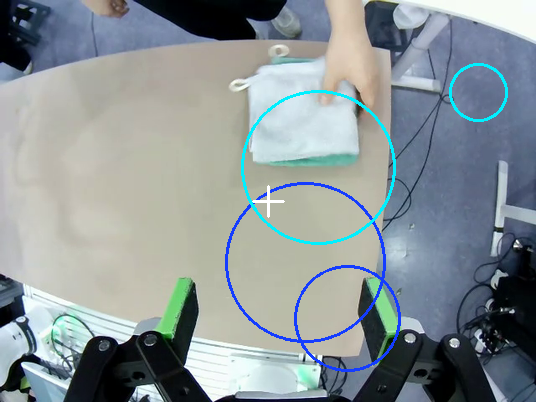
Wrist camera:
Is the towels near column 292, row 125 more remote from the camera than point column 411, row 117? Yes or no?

No.

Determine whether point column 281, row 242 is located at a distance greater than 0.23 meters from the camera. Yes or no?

Yes.

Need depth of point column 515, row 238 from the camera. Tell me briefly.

I'd estimate 1.26 meters.

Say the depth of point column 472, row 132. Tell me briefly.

About 1.26 meters from the camera.

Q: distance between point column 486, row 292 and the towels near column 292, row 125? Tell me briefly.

Best guess: 1.55 meters.

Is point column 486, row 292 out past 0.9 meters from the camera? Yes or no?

Yes.

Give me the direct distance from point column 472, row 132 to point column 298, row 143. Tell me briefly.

1.29 meters

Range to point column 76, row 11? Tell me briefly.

Around 1.50 meters.

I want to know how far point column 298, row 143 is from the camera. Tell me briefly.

Maybe 0.46 meters.

